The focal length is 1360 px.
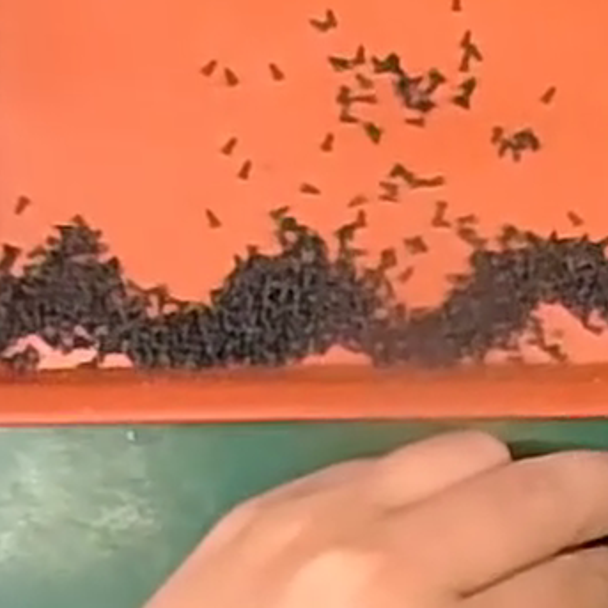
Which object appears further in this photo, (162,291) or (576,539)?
(162,291)

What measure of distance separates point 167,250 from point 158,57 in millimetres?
45

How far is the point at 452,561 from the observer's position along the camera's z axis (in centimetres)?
25.7

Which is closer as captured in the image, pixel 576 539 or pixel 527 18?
pixel 576 539

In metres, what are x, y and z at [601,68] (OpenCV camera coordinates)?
(0.072, -0.057, 0.326)

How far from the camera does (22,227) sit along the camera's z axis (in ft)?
1.06

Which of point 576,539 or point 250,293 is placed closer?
point 576,539

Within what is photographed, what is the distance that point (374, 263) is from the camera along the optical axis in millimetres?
322

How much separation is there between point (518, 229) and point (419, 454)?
66 millimetres

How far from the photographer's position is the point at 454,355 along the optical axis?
0.32m

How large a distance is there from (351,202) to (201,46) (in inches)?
1.98

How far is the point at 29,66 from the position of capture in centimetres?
32.3

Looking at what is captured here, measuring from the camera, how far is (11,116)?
0.32 m

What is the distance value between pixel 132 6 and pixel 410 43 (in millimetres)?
65

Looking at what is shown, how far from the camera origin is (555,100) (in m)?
0.33

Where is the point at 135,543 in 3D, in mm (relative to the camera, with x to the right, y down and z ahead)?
(-39, 55, 319)

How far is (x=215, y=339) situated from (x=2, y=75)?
0.08m

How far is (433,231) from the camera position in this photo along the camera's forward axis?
0.32 meters

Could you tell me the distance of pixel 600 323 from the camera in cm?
32.3

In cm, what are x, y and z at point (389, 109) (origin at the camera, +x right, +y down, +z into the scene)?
(2.0, -4.6, 32.6)

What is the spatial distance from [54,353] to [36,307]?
1.1 cm
